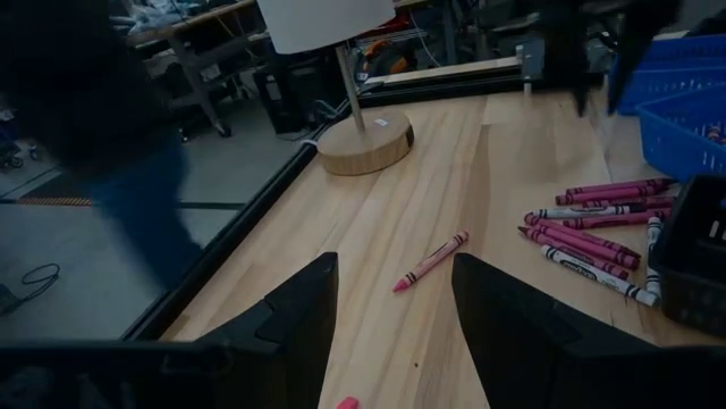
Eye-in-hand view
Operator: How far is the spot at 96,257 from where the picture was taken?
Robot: The depth is 2.263m.
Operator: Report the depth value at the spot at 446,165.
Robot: Estimated at 0.463m.
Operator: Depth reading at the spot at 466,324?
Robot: It's about 0.095m away.
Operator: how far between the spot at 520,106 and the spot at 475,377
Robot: 0.436m or so.
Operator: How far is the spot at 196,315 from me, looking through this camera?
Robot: 0.351m or so.
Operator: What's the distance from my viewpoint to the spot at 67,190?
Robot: It's roughly 3.457m from the lens.
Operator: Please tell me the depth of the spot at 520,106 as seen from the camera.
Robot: Roughly 0.547m.
